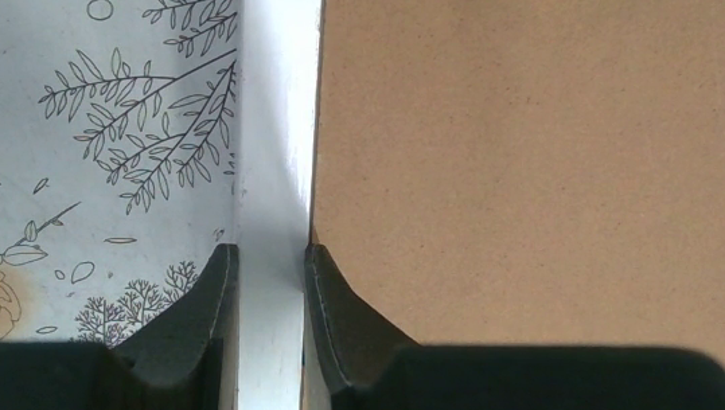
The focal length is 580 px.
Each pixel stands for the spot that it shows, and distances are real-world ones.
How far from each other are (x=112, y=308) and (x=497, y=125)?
12.2cm

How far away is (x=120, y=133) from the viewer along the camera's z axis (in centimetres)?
14.9

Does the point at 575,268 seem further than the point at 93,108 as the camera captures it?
Yes

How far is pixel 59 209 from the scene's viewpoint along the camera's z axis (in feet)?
0.50

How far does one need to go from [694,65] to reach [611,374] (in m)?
0.15

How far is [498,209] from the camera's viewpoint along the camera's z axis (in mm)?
168

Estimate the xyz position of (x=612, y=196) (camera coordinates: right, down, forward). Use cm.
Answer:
(6.9, -0.3, 17.2)

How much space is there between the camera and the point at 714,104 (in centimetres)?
16.8

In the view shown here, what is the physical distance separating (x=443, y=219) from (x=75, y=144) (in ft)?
0.34

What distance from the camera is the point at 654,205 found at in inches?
6.90

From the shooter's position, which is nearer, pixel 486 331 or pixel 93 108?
pixel 93 108

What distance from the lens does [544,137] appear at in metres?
0.16

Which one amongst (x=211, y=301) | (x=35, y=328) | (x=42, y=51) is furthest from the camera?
(x=35, y=328)

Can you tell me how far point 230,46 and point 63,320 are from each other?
0.10m

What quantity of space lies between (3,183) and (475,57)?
0.13 metres

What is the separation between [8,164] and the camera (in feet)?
0.47

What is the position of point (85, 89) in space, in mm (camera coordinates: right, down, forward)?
(-73, -30, 143)

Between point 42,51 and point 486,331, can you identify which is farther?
point 486,331

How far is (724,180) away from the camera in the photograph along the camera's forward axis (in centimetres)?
17.7

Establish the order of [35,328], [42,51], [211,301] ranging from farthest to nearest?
[35,328]
[42,51]
[211,301]

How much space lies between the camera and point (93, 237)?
0.16 m

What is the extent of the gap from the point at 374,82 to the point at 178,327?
3.47 inches

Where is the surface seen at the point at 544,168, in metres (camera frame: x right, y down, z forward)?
(0.049, -0.010, 0.166)
